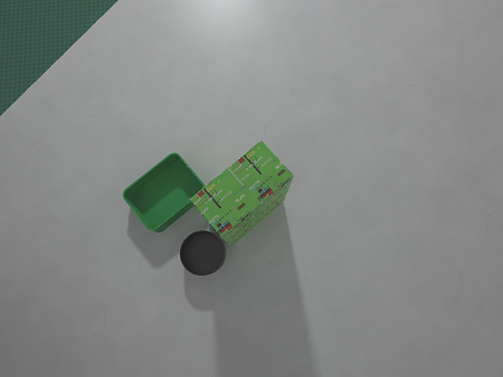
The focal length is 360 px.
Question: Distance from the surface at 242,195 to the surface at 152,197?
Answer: 0.218 m

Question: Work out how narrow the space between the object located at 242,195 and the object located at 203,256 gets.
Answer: 0.005 m

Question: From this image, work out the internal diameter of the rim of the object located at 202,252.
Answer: 0.059 m

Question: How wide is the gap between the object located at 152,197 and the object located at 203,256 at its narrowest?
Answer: 0.036 m

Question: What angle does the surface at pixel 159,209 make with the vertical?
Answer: 90°

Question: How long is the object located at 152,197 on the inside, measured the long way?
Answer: 0.097 m

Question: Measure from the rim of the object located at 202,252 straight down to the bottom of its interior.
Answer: 0.029 m

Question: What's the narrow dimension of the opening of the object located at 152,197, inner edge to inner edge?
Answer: 0.071 m

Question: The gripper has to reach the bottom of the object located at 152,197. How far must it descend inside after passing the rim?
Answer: 0.032 m

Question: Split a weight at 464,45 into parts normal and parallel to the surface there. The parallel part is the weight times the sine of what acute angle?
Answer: 0°

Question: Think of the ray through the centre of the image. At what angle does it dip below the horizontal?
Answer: 78°

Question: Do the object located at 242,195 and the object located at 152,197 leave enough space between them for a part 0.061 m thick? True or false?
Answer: false

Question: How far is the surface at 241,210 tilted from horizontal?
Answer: 0°

